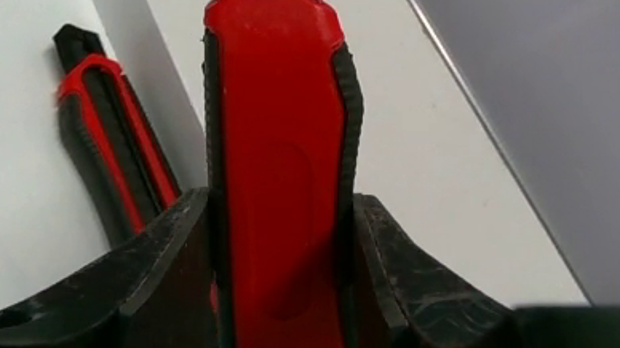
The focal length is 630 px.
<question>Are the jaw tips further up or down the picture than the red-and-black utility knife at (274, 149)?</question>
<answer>down</answer>
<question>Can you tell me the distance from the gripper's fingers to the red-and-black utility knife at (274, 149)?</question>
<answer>0.026 metres</answer>
